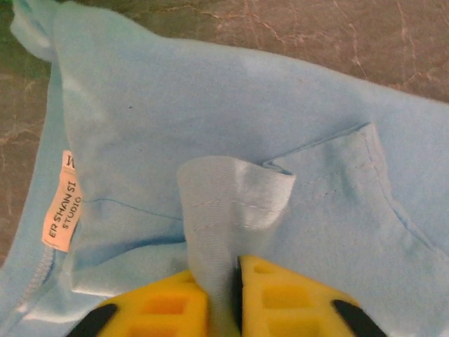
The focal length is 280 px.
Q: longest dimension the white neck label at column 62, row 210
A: 4.1 centimeters
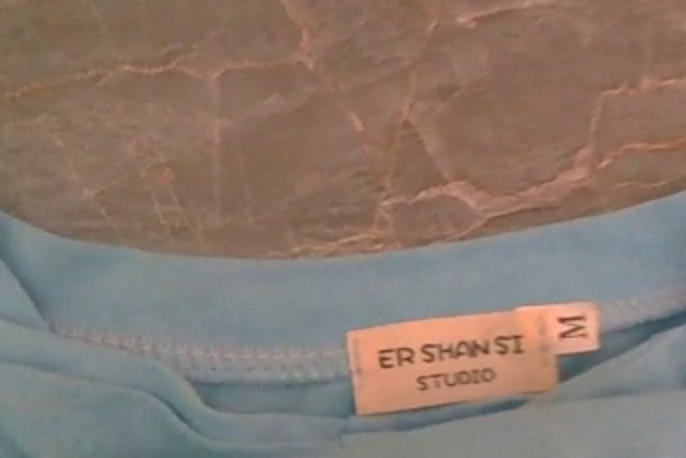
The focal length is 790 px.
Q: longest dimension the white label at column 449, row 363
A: 4.0 centimeters
